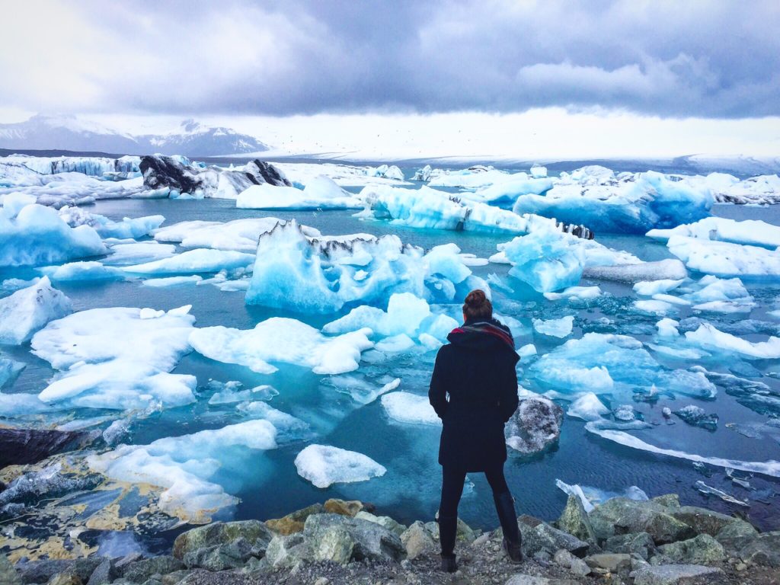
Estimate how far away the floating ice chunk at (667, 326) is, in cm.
798.4
